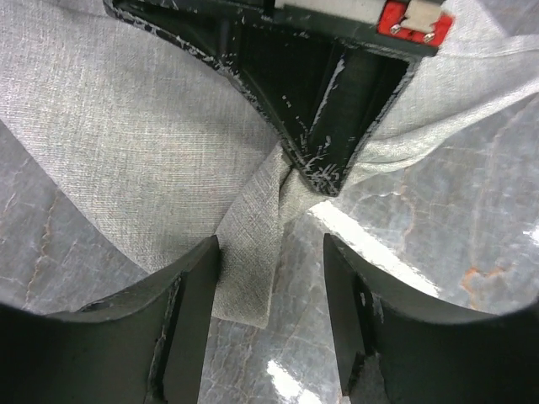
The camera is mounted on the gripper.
- Where does the cloth at (169,162) sit laterally compared with the fingertips, in millimetres?
- 53 mm left.
- What forward advance puts the fingertips level with the cloth at (169,162), in millimetres?
- 46 mm.
